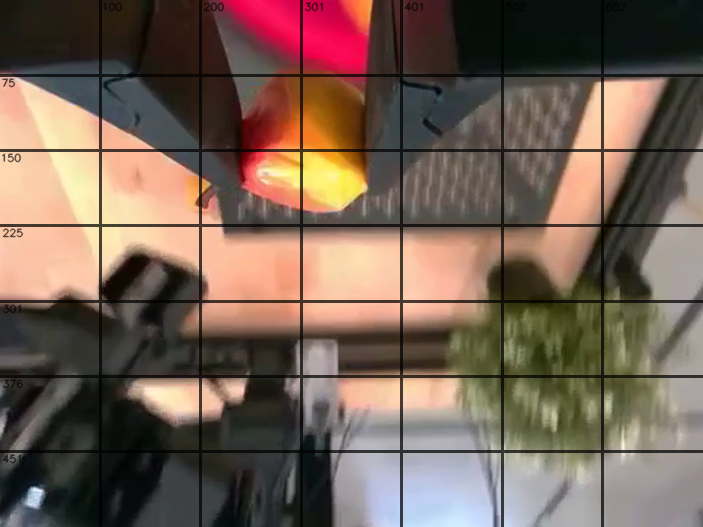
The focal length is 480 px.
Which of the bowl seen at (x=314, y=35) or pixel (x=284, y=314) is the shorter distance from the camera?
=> bowl seen at (x=314, y=35)
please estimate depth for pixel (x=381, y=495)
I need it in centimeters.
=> 274.0
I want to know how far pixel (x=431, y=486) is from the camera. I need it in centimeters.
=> 268.8
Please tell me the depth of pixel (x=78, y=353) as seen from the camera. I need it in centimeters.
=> 19.7
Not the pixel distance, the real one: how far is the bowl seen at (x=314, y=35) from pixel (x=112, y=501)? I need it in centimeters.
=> 21.0
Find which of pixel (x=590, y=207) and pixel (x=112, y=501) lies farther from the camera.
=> pixel (x=590, y=207)
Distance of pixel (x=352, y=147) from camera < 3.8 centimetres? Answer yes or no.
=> No
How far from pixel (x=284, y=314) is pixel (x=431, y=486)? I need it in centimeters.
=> 249.8
